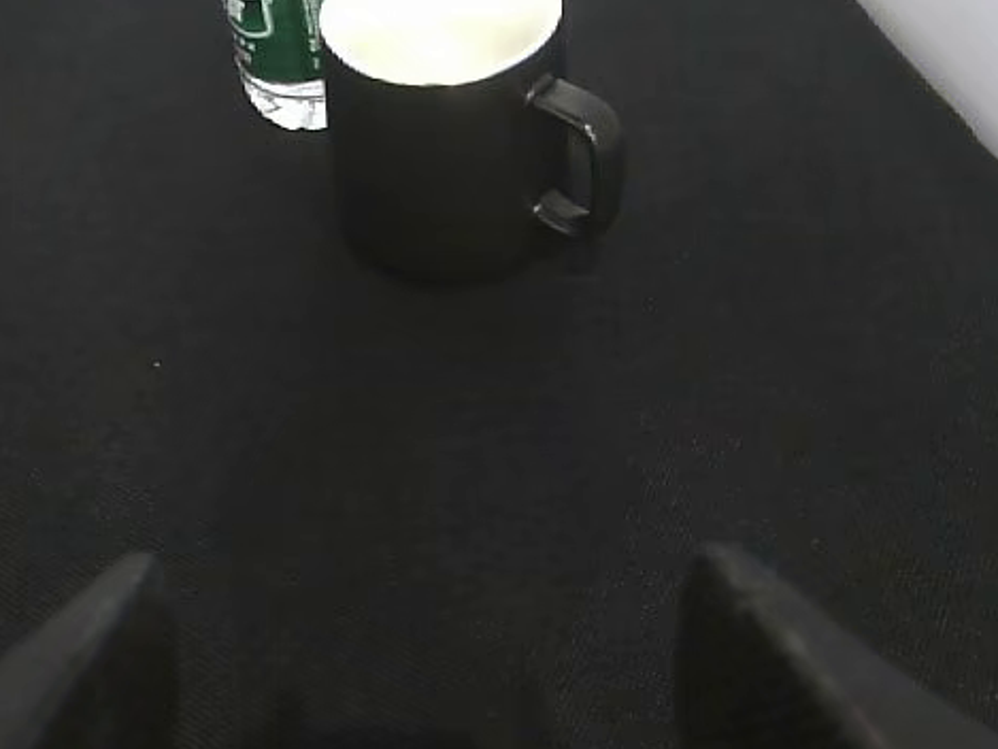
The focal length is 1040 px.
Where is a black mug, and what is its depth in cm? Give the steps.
Location: (447, 118)
Edges: (328, 126), (594, 93)
Size in the image = sqrt((594 - 328)**2 + (126 - 93)**2) = 268 px
Actual size ~ 7.3 cm
Distance = focal length * actual size / size in the image = 1040 * 7.3 / 268 = 28.3 cm
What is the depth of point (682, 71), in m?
0.380
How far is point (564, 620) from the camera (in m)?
0.244
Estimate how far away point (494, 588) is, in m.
0.251
